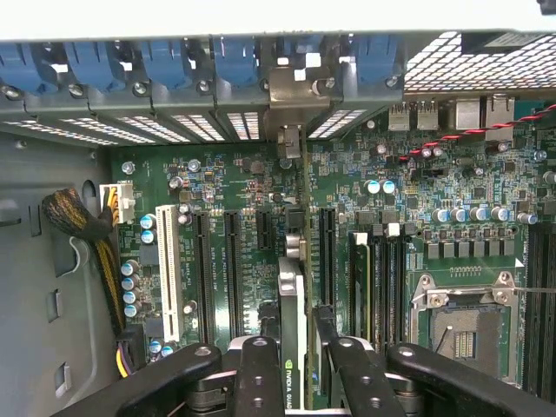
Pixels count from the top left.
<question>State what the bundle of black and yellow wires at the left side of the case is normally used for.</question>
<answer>It carries electrical power to the computer's components.</answer>
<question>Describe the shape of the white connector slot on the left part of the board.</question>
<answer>Long, narrow rectangle</answer>
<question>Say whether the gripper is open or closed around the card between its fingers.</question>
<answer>Closed on the card</answer>
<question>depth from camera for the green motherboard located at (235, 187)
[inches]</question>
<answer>8.7 inches.</answer>
